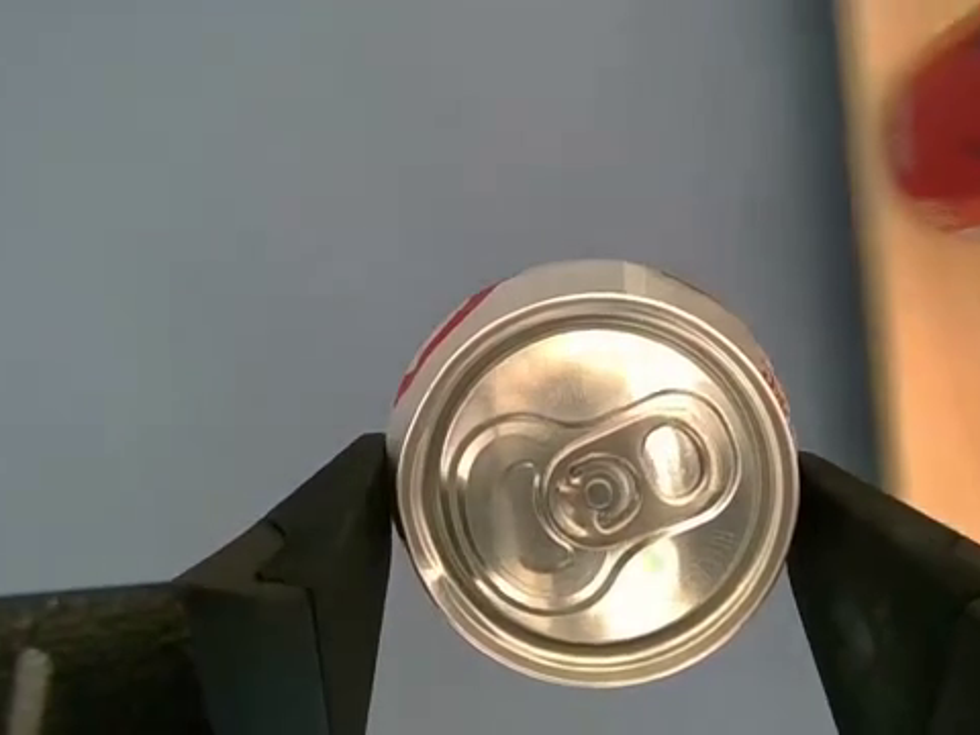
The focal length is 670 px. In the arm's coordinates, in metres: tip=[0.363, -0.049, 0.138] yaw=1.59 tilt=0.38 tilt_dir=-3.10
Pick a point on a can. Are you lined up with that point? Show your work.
Can: at (595, 448)
Going straight down, the gripper lands at: (599, 484)
Error right in the picture ≈ -0.003 m
Error up in the picture ≈ 0.008 m
Picture right, in the arm's axes = (cos(yaw), sin(yaw)) = (cos(1.59), sin(1.59)) = (-0.019, 1.000)
Picture up, in the arm's axes = (-sin(yaw), cos(yaw)) = (-1.000, -0.019)
Move = error right × picture right + error up × picture up = -0.003 × (-0.019, 1.000) + 0.008 × (-1.000, -0.019) = (-0.008, -0.003) m
New position = tip + move = (0.363, -0.049) + (-0.008, -0.003) = (0.355, -0.052) m
Distance to move = √((-0.008)² + (-0.003)²) = 0.009 m
Lined up (within 0.02 m)? 0.009 < 0.02, so yes
